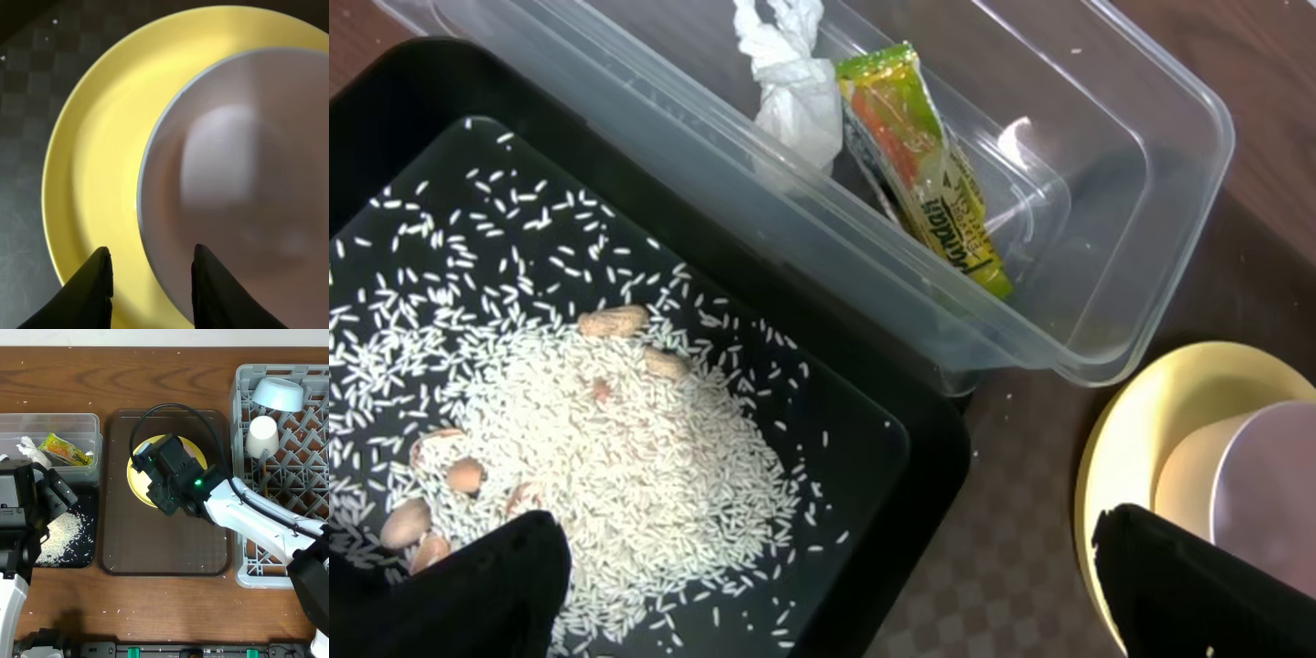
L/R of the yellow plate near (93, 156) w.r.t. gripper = left
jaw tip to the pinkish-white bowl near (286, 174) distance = 3.0 inches
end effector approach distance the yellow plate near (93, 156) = 2.7 inches
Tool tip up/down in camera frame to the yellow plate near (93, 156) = up
